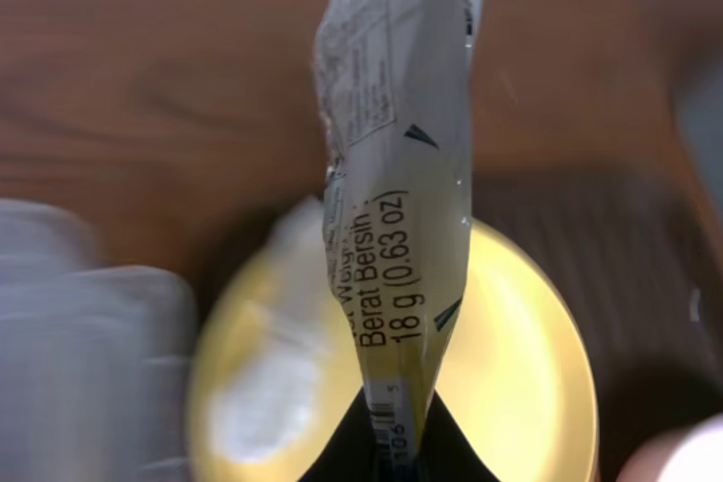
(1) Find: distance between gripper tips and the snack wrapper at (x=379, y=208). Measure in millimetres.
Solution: My estimate: 47 mm.
